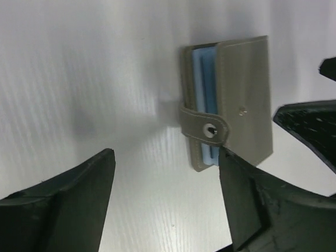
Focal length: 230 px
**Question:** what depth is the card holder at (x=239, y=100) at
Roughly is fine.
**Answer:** 0.17 metres

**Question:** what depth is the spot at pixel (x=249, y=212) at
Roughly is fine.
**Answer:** 0.10 metres

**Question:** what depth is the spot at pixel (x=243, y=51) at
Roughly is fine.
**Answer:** 0.17 metres

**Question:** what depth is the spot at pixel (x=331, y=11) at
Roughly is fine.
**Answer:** 0.23 metres

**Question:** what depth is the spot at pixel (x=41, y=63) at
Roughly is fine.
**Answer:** 0.13 metres

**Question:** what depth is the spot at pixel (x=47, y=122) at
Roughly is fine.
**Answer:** 0.14 metres

